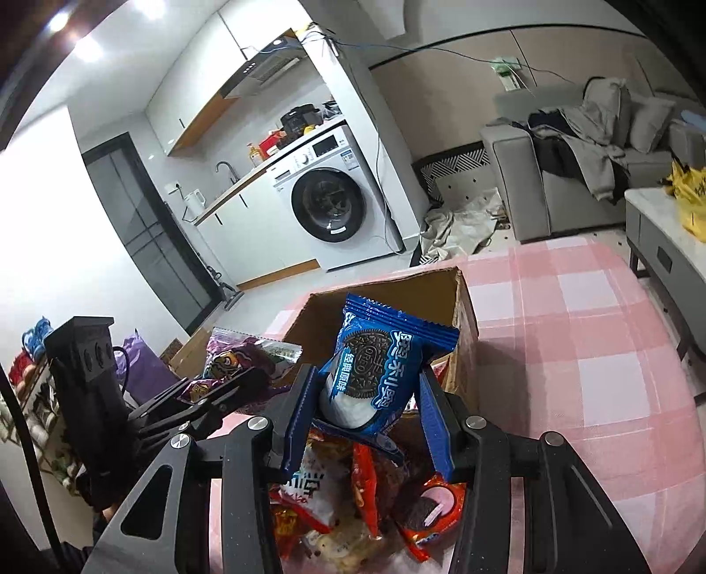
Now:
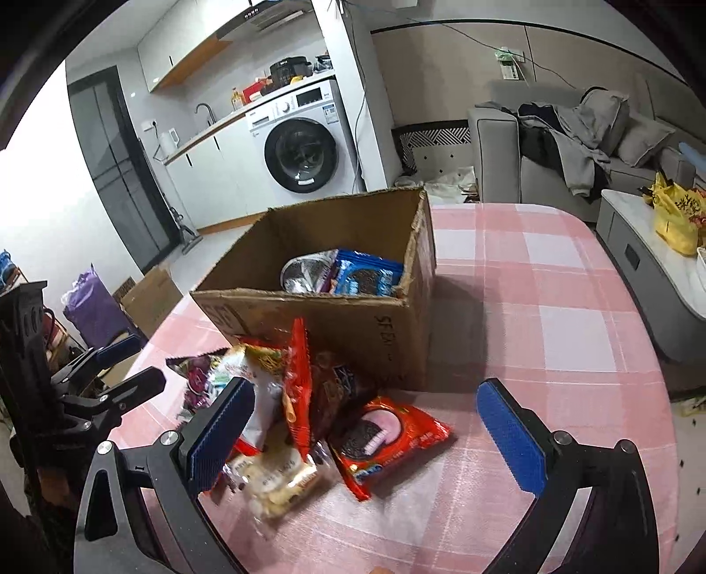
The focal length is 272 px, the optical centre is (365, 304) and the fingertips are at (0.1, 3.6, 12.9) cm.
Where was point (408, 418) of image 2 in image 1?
[461, 491]
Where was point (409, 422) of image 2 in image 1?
[461, 495]
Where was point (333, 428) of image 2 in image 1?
[396, 505]
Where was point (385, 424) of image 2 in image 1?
[441, 498]
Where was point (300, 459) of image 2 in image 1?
[369, 532]
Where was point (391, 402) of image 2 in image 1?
[445, 479]
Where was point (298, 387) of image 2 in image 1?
[364, 481]
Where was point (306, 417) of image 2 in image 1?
[373, 504]
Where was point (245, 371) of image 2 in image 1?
[314, 464]
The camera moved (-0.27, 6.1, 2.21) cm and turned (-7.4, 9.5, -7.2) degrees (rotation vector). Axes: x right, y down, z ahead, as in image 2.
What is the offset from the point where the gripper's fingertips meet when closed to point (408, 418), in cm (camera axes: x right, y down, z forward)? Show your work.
In image 1: (461, 491)
Lens distortion: too large to triangulate
Estimated depth ≈ 21.0 cm
Right of the camera ≈ 3.6 cm
Down from the camera ≈ 9.4 cm
From the fingertips = (right, down, depth) − fingertips = (3.6, 9.4, 21.0) − (0.1, 3.6, 12.9) = (3.5, 5.8, 8.1) cm
Would the fingertips close on that exact spot? no
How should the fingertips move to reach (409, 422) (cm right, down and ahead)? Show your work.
In image 1: (461, 495)
Lens distortion: too large to triangulate
Estimated depth ≈ 20.7 cm
Right of the camera ≈ 3.6 cm
Down from the camera ≈ 9.7 cm
From the fingertips = (right, down, depth) − fingertips = (3.6, 9.7, 20.7) − (0.1, 3.6, 12.9) = (3.5, 6.1, 7.8) cm
Would the fingertips close on that exact spot? no
